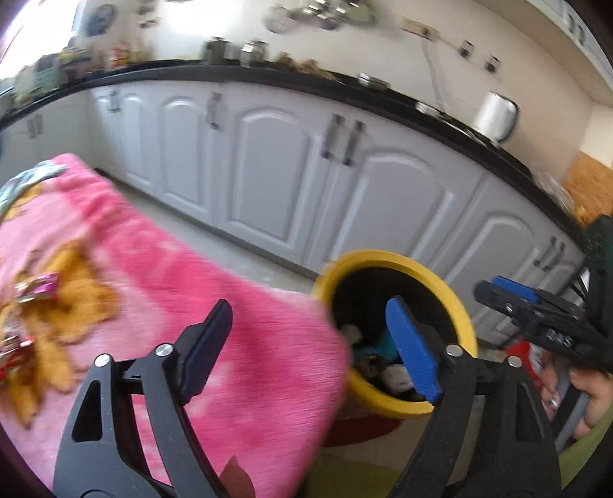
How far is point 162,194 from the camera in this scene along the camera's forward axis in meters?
0.98

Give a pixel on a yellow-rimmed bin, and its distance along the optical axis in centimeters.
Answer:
(452,295), 35.4 centimeters

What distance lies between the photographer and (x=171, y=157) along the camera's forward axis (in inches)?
32.28

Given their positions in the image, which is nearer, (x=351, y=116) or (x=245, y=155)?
(x=351, y=116)

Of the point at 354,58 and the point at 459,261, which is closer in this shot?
the point at 459,261

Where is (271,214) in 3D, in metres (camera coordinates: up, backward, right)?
(0.102, -0.809, -0.122)

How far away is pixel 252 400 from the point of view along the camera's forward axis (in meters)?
0.14

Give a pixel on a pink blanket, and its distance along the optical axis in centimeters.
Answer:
(191, 306), 18.8 centimeters

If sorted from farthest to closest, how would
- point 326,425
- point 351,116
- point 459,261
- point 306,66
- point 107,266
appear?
1. point 306,66
2. point 459,261
3. point 351,116
4. point 107,266
5. point 326,425

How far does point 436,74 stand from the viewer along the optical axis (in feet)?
2.41

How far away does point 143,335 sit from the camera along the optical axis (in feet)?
0.51

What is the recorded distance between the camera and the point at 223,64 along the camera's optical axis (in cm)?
95.3

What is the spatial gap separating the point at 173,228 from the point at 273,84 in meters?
0.81

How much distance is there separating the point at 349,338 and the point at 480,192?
1.670ft

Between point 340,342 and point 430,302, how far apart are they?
0.27m

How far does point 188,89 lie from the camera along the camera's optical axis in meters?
0.62

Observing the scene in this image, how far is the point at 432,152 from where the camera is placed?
1.649 feet

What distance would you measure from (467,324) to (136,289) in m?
0.46

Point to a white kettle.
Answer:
(496, 114)

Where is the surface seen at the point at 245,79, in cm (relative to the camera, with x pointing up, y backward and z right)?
(47.0, -54.3, -17.5)
